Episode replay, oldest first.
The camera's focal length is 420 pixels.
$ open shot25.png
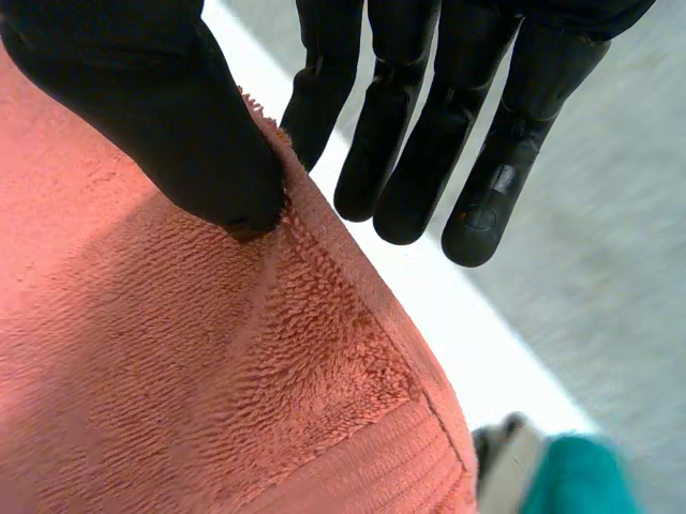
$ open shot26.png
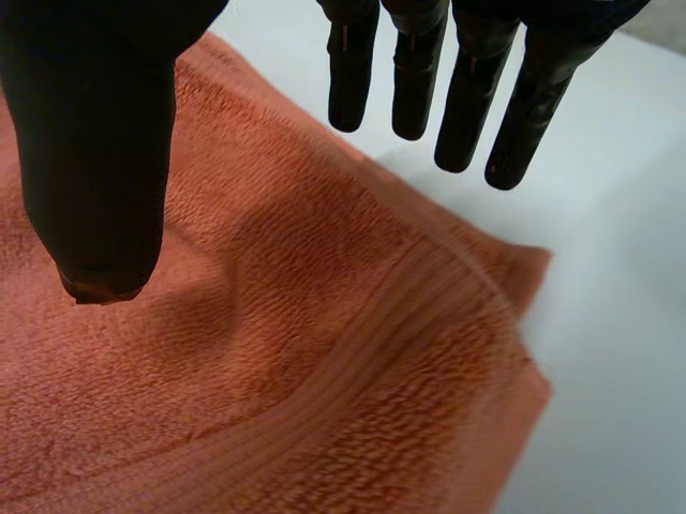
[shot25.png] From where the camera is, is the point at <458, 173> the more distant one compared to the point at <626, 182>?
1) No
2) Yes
2
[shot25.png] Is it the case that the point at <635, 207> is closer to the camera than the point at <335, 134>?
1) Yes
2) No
1
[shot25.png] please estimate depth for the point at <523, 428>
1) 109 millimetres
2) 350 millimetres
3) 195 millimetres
2
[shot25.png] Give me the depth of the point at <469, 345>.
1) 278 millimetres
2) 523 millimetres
2
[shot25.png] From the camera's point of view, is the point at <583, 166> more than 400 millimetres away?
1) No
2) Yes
2
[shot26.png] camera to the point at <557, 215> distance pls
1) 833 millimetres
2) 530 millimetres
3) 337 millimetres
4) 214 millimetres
4
